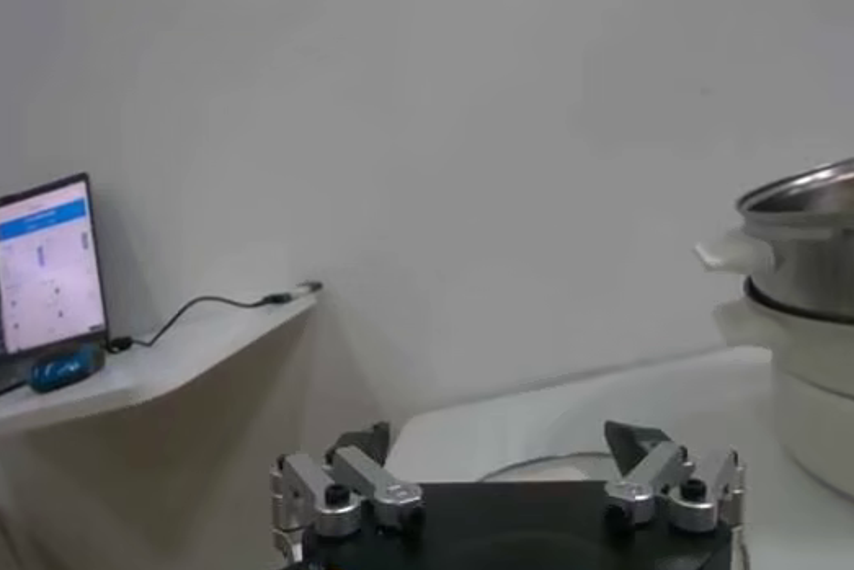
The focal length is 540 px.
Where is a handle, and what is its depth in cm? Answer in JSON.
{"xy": [735, 253], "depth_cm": 40.0}
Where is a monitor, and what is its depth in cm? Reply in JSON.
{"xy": [25, 306], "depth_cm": 76.5}
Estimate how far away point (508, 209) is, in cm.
69.9
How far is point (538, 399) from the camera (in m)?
0.699
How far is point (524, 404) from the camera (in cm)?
69.9
